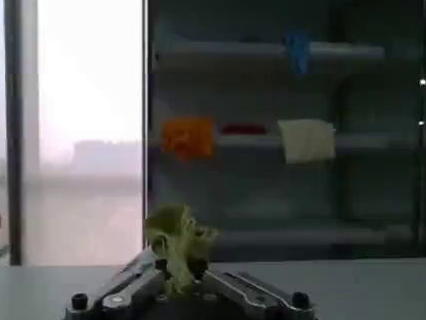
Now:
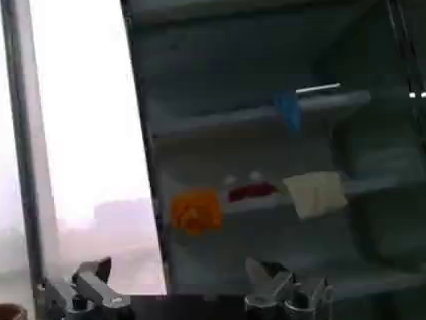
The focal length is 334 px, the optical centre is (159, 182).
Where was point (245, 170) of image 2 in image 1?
[242, 112]
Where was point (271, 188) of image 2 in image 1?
[263, 130]
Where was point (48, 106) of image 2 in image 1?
[47, 8]
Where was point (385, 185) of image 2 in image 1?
[374, 145]
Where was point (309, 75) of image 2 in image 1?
[325, 25]
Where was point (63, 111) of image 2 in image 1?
[62, 17]
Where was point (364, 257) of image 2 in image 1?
[336, 215]
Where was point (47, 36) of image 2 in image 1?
out of view
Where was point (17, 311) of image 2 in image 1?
out of view
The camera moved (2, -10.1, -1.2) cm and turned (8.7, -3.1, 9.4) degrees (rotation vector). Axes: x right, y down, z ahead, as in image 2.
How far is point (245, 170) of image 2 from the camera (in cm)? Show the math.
Match in image 1: (242, 112)
Lens distortion: small
Corrected for the turn = (242, 112) rotated by (-8.7, 3.1, -9.4) degrees = (251, 149)
Disparity in y = 149 - 170 = -21 px
Pixels from centre = 149 - 182 = -33 px
Depth = (focal length * move down - pixels from centre * move ahead) / disparity = (334 * (-10.1) - (-33) * (-1.2)) / (-21) = (-3373.4 - 39.6) / (-21) = -3413 / (-21) = 162.5 cm
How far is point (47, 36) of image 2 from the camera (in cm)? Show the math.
Match in image 1: out of view, so can't triangulate
Depth ≈ 187.4 cm
